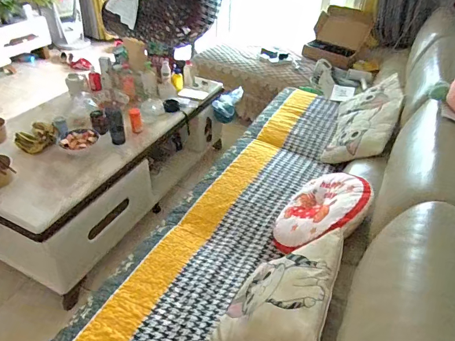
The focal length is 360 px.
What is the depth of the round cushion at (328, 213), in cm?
121.0
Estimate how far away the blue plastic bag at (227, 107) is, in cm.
196.3
